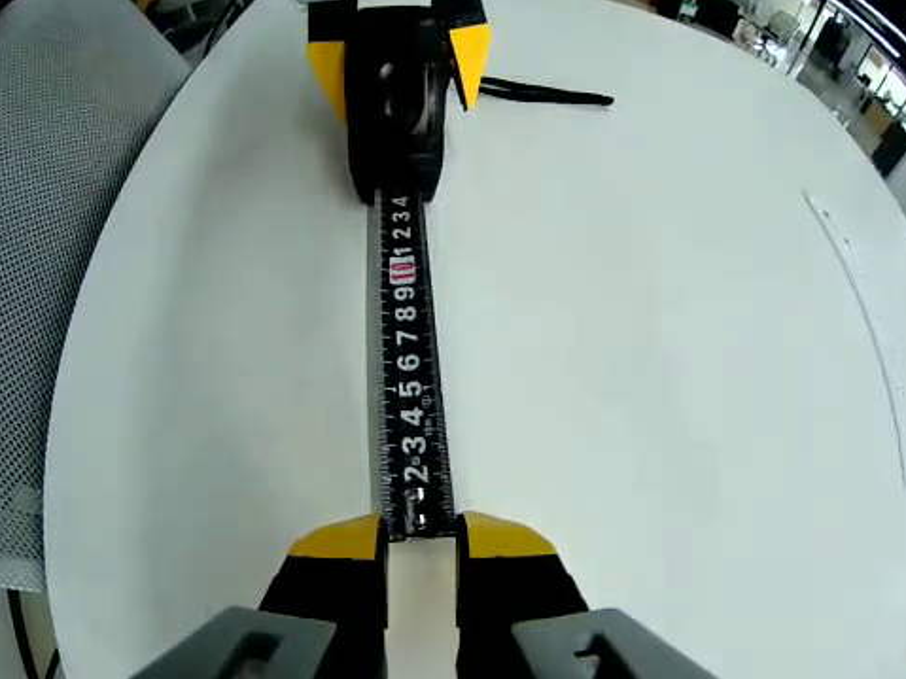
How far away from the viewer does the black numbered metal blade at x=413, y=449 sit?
about 129 mm

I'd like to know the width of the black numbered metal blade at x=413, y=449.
about 24 mm

